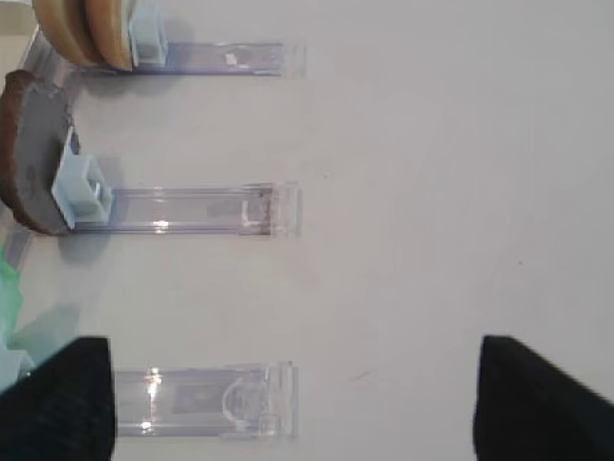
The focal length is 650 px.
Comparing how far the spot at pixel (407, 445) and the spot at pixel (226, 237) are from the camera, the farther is the spot at pixel (226, 237).
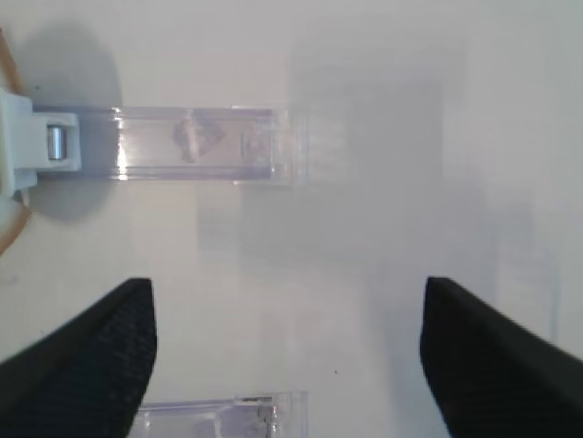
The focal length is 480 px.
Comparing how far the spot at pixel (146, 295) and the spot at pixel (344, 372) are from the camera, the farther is the spot at pixel (344, 372).
